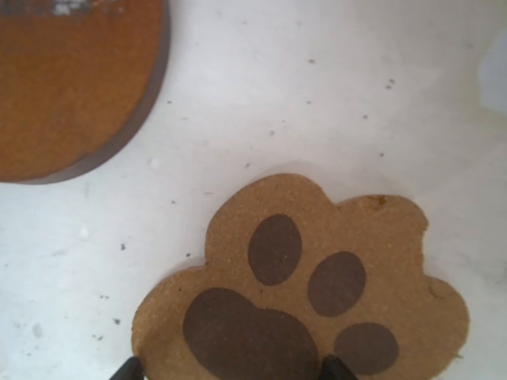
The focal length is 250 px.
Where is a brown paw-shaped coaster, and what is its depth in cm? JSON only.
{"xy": [310, 284], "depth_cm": 9.4}
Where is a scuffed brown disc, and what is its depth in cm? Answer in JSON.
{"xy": [18, 91], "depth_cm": 8.5}
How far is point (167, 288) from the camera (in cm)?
9.5
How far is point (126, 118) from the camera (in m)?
0.086
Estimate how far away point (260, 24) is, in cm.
9.4
